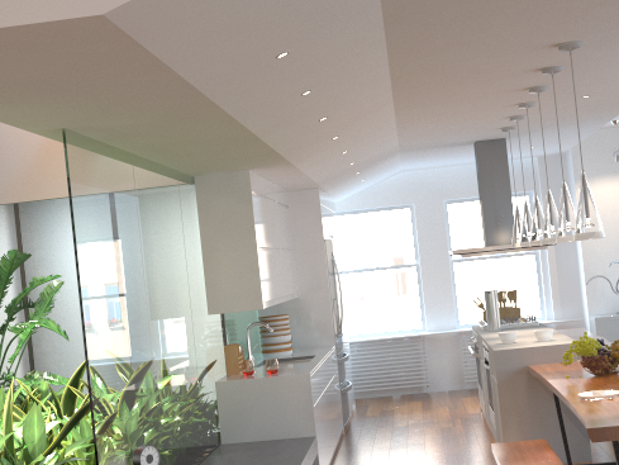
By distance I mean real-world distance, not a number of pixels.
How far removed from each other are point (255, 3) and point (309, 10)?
442mm

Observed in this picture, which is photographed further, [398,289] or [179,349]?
[398,289]

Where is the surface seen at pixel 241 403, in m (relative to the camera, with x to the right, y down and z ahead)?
(-0.48, 1.20, 7.84)

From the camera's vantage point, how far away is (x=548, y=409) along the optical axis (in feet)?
25.8

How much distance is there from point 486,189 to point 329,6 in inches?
247

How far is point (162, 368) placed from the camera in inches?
251

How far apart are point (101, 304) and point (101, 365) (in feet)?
0.97

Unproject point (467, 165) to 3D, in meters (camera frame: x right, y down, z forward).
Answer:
(1.79, -0.76, 12.79)

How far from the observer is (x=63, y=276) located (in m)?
8.65

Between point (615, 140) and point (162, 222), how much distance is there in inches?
269

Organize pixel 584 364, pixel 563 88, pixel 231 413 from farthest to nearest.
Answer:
pixel 231 413
pixel 563 88
pixel 584 364

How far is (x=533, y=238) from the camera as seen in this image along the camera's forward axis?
25.6 ft

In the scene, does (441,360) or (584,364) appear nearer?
(584,364)

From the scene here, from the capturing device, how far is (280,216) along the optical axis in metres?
9.47

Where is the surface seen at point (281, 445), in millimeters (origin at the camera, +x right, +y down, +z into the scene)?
(-188, 1434, 7526)

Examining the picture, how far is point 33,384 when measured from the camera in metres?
7.64

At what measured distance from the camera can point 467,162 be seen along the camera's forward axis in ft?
40.9

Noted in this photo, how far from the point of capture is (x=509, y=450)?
6.40 metres

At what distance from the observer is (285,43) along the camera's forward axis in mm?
4299

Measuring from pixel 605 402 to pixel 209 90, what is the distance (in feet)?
8.82

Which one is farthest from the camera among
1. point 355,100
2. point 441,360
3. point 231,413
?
point 441,360

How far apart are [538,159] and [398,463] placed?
5.23 m

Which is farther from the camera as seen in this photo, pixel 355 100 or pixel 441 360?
pixel 441 360
